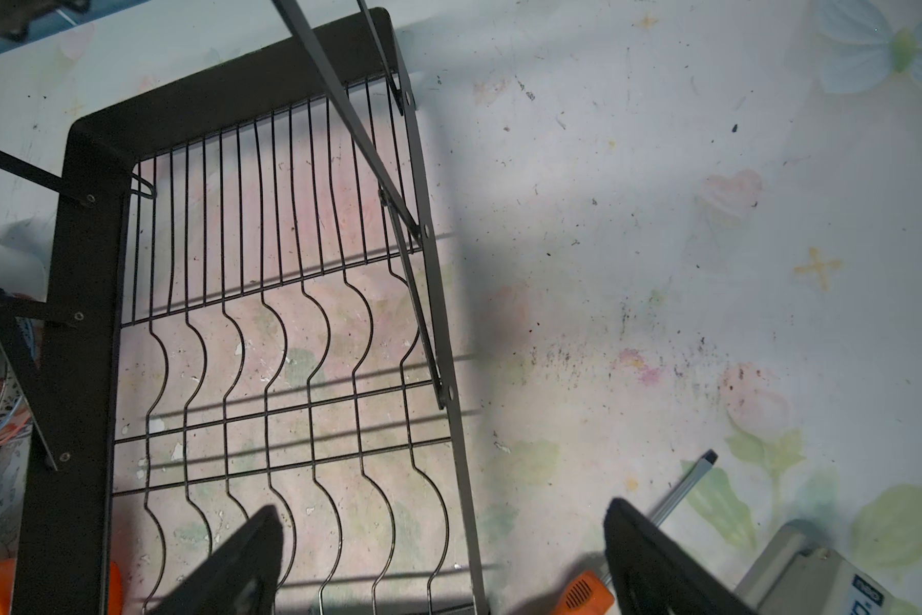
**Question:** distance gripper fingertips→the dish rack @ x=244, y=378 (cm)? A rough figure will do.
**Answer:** 25

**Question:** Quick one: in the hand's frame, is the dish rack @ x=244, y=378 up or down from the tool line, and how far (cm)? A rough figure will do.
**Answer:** down 8

